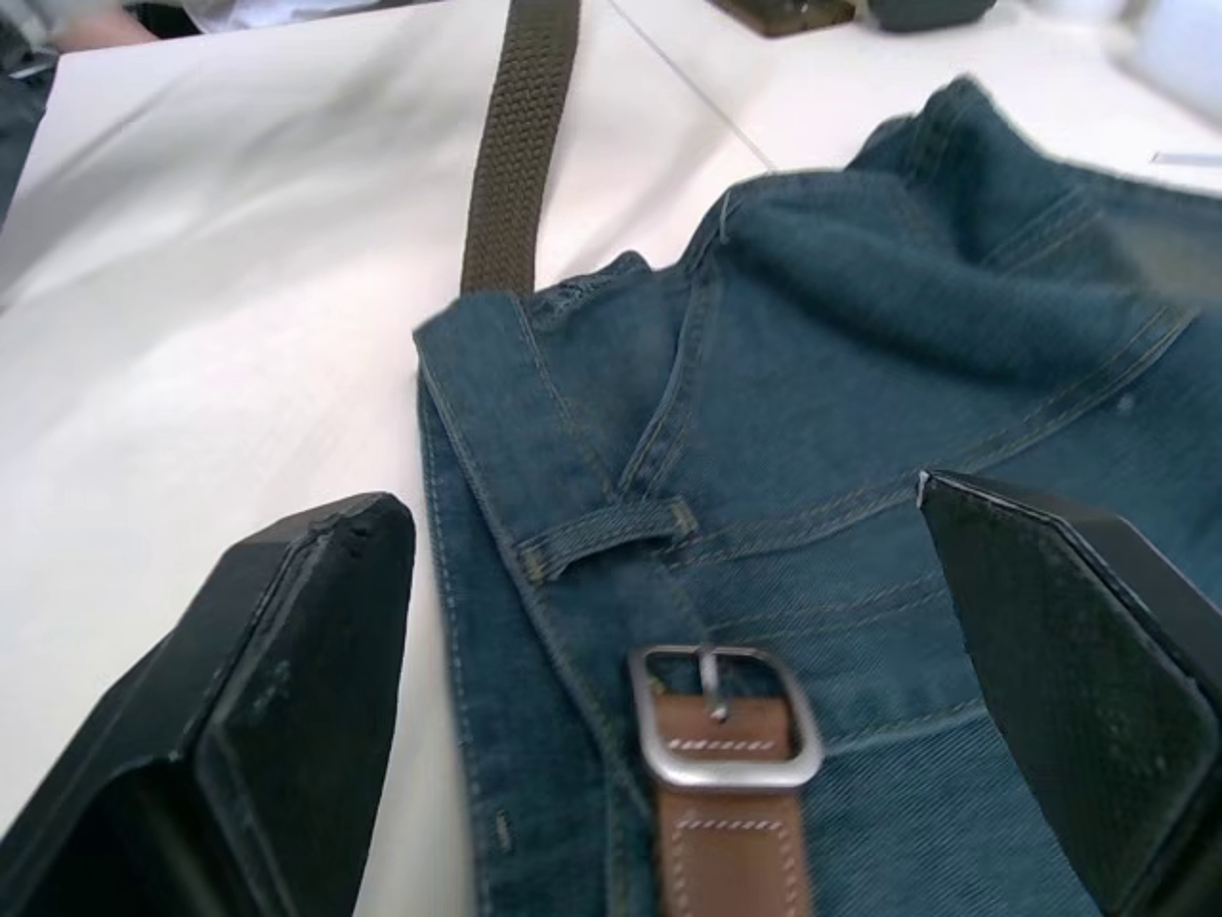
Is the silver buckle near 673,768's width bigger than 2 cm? Yes.
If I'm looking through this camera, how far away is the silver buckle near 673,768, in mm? Estimated at 162 mm.
